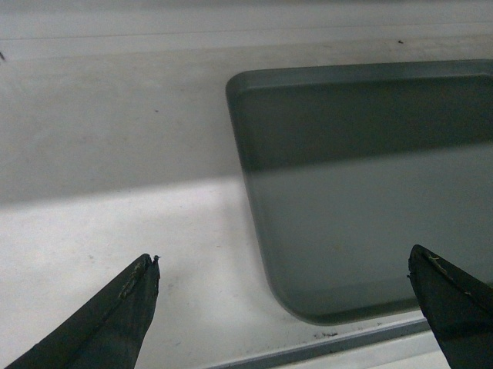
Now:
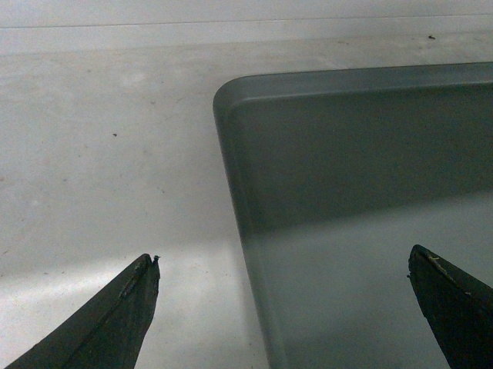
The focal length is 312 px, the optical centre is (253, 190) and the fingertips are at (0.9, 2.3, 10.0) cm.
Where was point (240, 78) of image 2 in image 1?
[245, 72]
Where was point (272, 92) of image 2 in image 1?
[268, 83]
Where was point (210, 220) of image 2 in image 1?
[223, 164]
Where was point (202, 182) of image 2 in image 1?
[218, 142]
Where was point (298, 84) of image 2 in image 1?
[288, 77]
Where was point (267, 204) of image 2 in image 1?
[262, 155]
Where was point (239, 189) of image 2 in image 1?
[243, 146]
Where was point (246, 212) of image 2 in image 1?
[247, 160]
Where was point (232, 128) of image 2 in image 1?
[239, 108]
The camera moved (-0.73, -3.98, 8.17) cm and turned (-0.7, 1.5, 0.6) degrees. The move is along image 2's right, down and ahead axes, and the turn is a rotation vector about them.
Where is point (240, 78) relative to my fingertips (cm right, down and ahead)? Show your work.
Same point in image 1: (245, 72)
Lens distortion: small, but the shift is too small to rely on once the turn is undone
Depth: about 22.1 cm
Right of the camera = (x - centre x) * depth / focal length = (240 - 253) * 22.1 / 312 = -0.9 cm
Down from the camera = (y - centre y) * depth / focal length = (78 - 190) * 22.1 / 312 = -7.9 cm
Offset = (right, down, depth) - fingertips = (-0.9, -7.9, 22.1) - (0.9, 2.3, 10.0) = (-1.8, -10.2, 12.1) cm
Would the fingertips close on that exact spot? no
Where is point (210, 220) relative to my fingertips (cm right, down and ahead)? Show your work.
Same point in image 1: (223, 164)
Lens distortion: small
Without the rotation = (223, 164) rotated by (0.7, -1.5, -0.6) degrees = (214, 160)
Parallax in y = 160 - 220 = -60 px
Pixels from centre = 160 - 190 = -30 px
Depth = (focal length * move down - pixels from centre * move ahead) / parallax = (312 * (-3.98) - (-30) * 8.17) / (-60) = (-1241.76 - (-245.1)) / (-60) = -996.66 / (-60) = 16.6 cm
Right of the camera = (x - centre x) * depth / focal length = (210 - 253) * 16.6 / 312 = -2.3 cm
Down from the camera = (y - centre y) * depth / focal length = (220 - 190) * 16.6 / 312 = 1.6 cm
Offset = (right, down, depth) - fingertips = (-2.3, 1.6, 16.6) - (0.9, 2.3, 10.0) = (-3.2, -0.7, 6.6) cm
Would the fingertips close on that exact spot? no
